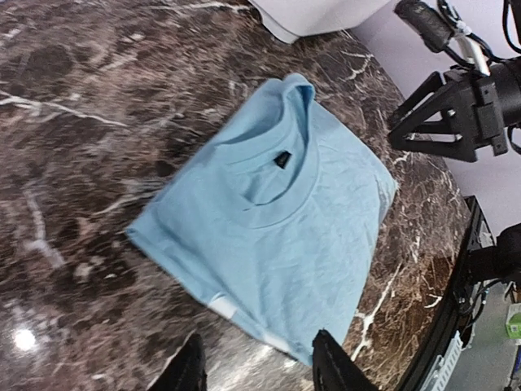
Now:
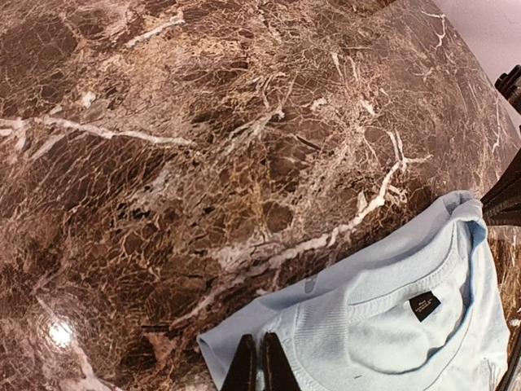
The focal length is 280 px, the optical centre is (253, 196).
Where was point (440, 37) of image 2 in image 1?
[356, 72]
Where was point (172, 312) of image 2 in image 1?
[95, 208]
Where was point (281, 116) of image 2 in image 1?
[180, 116]
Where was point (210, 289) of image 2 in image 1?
[117, 199]
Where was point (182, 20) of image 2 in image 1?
[135, 59]
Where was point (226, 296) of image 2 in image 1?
[127, 205]
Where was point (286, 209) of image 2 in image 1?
[170, 166]
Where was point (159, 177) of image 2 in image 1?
[104, 140]
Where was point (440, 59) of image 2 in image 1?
[346, 89]
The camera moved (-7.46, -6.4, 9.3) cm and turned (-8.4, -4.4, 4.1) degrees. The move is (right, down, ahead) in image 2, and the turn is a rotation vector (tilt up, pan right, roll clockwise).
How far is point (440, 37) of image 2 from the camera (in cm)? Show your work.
Match in image 1: (356, 72)
Lens distortion: too large to triangulate
Depth by eye ≈ 29.4 cm
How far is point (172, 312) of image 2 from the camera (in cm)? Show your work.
Match in image 1: (95, 208)
Lens distortion: too large to triangulate
Depth by eye ≈ 11.5 cm
